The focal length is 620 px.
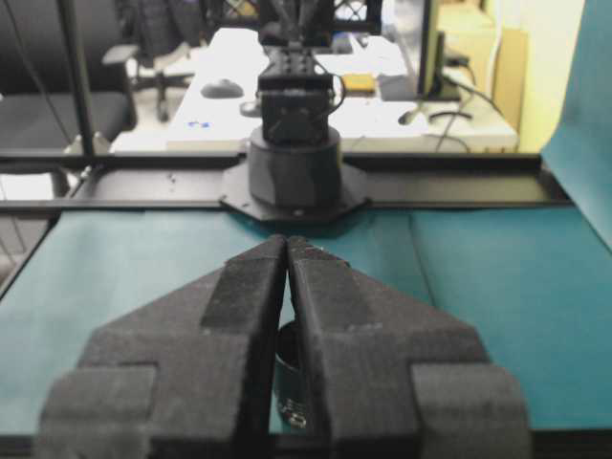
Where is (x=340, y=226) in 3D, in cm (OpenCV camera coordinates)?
(4.1, -1.3, 66.0)

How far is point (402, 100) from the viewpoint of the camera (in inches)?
47.82

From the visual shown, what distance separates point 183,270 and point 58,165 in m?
0.340

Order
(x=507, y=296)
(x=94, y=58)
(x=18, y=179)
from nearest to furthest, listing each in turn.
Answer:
(x=507, y=296) < (x=18, y=179) < (x=94, y=58)

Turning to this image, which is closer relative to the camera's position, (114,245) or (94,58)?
(114,245)

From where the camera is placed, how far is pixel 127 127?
5.949 feet

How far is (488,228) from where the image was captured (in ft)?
2.215

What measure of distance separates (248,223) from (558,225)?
0.350 metres

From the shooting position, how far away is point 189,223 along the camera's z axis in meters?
0.718

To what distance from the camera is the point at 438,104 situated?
3.970ft

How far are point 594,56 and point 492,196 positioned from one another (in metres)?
0.191

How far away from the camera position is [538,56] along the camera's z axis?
5.974 ft

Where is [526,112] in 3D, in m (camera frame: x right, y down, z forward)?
(0.696, -0.392, 1.928)

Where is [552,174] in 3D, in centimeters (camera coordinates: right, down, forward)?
(32.9, -8.5, 81.7)

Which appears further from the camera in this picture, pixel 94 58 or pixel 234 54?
pixel 94 58

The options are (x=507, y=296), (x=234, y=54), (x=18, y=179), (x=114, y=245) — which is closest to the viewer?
(x=507, y=296)

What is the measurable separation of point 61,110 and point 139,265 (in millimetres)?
1250

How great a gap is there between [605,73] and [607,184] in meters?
0.114

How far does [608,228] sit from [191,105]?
772 millimetres

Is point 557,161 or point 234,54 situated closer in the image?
point 557,161

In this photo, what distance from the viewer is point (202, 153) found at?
2.897 ft

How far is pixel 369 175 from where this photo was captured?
2.587ft

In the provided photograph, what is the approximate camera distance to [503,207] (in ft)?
2.356
